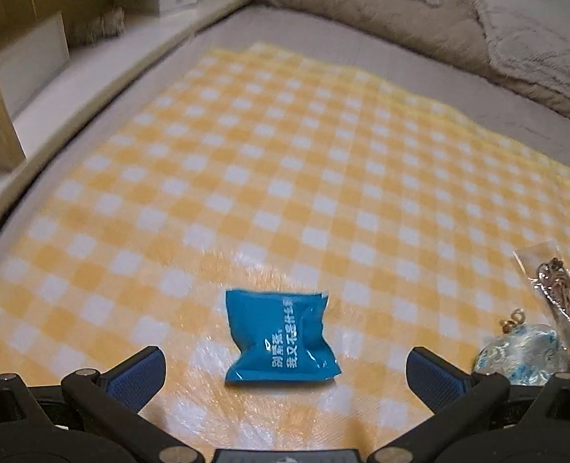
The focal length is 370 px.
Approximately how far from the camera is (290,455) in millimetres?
58

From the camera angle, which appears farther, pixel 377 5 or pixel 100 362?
pixel 377 5

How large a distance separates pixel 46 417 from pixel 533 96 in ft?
3.008

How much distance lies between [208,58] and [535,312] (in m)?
0.490

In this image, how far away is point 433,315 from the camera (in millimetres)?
255

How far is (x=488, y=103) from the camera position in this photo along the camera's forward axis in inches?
22.49

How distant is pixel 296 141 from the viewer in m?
0.362

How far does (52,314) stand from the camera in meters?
0.197

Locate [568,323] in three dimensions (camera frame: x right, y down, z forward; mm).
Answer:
(273, 81, 265)

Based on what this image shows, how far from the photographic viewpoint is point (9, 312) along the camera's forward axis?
0.190 metres

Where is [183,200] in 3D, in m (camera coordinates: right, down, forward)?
(-0.080, -0.025, 0.280)

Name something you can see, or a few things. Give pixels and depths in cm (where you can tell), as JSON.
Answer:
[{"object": "blue foil packet", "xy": [280, 336], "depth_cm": 20.4}, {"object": "yellow checked cloth", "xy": [287, 162], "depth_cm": 33.7}, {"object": "brown cord", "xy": [568, 304]}, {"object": "blue-white patterned pouch", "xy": [519, 354], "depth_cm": 20.0}]

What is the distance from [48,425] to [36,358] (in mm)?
159

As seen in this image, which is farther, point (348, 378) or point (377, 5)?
point (377, 5)

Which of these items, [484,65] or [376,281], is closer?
[376,281]

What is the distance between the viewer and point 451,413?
0.070 metres

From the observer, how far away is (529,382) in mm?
187

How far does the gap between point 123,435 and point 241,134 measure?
32.2cm
